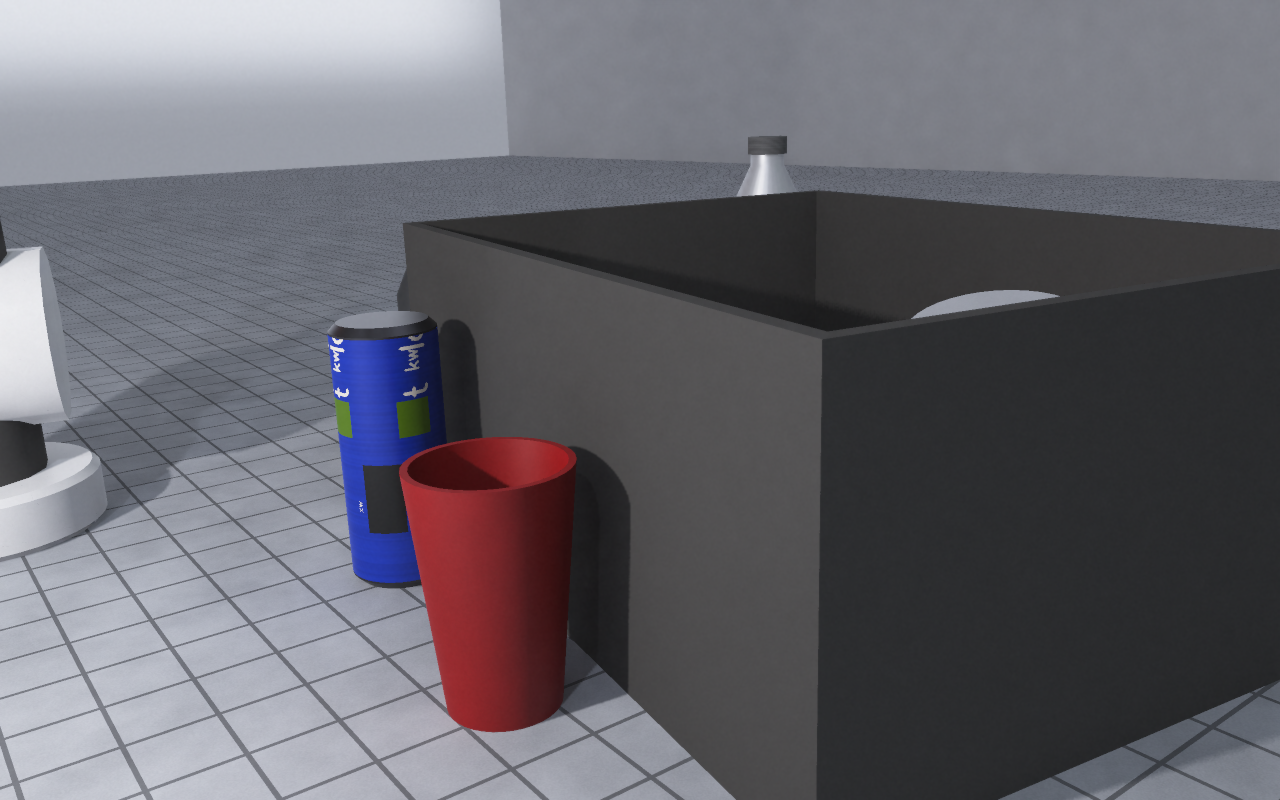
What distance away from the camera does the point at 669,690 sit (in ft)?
1.34

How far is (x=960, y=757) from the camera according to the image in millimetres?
356

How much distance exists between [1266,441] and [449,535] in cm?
30.0

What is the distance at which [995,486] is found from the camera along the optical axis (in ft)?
1.10

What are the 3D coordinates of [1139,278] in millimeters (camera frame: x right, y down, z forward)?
(248, -60, 539)

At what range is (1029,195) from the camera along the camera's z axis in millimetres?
2525

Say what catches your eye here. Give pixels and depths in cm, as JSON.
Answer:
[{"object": "cup", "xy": [495, 573], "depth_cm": 39.5}]

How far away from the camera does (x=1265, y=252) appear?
1.577 ft

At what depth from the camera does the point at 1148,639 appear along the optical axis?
0.39m

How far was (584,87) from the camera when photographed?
16.271ft

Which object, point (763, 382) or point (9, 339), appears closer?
point (763, 382)

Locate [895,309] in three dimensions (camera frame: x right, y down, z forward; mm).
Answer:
(165, -59, 704)

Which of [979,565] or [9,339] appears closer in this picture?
[979,565]

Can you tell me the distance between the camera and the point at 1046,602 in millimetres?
359

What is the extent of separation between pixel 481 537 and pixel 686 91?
13.851 feet

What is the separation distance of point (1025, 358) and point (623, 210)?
398 mm

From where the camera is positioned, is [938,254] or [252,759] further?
[938,254]

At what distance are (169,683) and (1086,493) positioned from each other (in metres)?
0.38
